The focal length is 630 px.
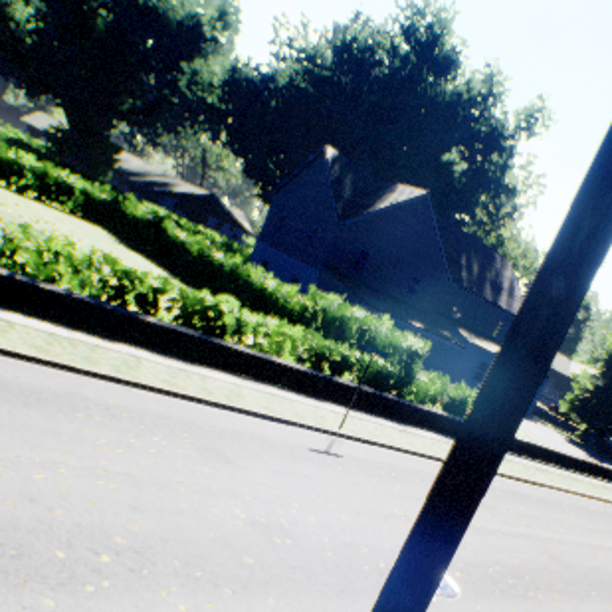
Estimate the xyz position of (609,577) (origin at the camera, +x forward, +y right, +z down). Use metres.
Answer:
(13.66, 7.35, 6.52)

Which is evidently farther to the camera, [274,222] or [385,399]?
[274,222]

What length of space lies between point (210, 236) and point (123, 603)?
6091 centimetres

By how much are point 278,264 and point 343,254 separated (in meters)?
6.27

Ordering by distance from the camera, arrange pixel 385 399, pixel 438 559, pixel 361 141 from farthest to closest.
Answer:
pixel 361 141, pixel 385 399, pixel 438 559

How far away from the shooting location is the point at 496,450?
247cm

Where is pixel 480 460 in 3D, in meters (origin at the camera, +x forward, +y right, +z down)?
(2.46, 0.71, 0.63)

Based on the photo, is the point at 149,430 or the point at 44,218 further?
the point at 44,218

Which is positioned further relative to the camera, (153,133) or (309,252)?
(153,133)

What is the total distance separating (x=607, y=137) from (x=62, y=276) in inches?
629

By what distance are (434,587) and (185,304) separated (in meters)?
16.2

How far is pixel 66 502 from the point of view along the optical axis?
7879 millimetres

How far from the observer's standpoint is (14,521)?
23.1 ft

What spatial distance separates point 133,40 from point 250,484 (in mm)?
72262

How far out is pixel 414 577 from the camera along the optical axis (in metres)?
2.50

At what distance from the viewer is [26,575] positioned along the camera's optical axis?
20.3ft

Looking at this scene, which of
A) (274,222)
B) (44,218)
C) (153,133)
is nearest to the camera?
(44,218)

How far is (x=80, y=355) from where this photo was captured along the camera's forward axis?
1404 centimetres

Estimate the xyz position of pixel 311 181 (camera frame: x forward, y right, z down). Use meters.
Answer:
(47.17, 0.73, -8.24)

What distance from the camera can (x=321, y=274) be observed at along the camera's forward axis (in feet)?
139

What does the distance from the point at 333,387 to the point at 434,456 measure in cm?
402

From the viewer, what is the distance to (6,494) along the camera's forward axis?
7573 millimetres

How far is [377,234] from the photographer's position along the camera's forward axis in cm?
4389
